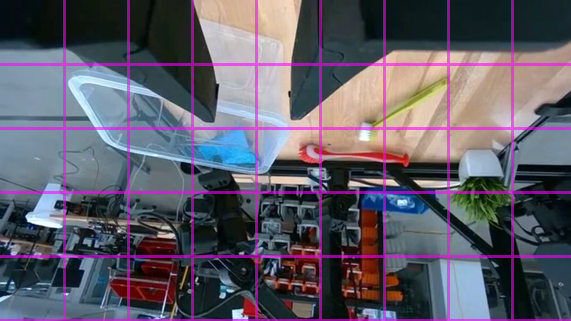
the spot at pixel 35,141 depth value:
293 centimetres
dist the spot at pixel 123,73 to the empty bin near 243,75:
32 centimetres
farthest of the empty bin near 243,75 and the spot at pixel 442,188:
the spot at pixel 442,188
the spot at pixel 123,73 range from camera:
7 centimetres
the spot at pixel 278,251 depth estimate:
228 centimetres
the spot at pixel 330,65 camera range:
6 centimetres
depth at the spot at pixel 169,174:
343 centimetres
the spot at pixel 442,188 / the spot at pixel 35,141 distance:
368 centimetres
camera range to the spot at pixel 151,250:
465 centimetres
